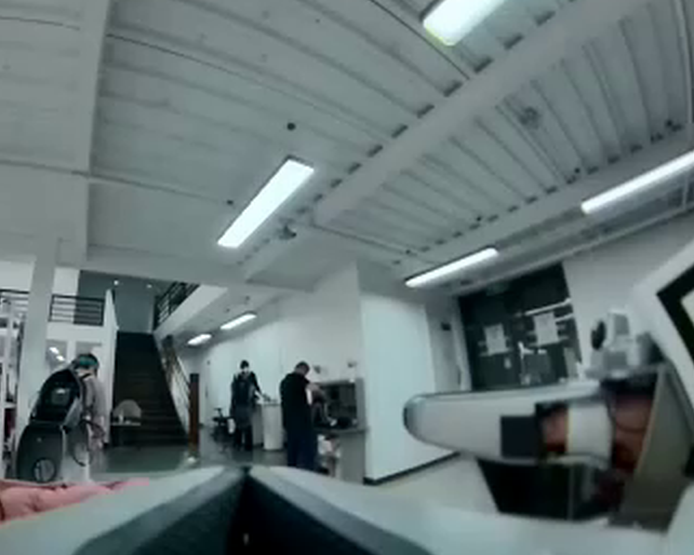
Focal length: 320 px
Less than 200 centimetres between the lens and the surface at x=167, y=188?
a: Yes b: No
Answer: b: No
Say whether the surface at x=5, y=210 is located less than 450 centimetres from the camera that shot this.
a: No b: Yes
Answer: b: Yes
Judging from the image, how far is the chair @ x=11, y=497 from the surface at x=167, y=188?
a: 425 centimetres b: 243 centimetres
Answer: b: 243 centimetres
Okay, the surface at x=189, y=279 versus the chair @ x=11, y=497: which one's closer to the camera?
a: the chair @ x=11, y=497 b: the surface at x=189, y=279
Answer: a: the chair @ x=11, y=497
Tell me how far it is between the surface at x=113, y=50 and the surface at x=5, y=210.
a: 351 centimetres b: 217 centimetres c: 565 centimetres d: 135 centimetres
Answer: b: 217 centimetres
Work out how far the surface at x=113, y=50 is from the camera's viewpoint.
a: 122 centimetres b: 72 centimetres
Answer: a: 122 centimetres
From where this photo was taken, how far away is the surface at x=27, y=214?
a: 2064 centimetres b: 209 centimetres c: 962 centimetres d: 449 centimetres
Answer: b: 209 centimetres
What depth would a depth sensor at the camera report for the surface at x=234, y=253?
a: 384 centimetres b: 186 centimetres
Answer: a: 384 centimetres
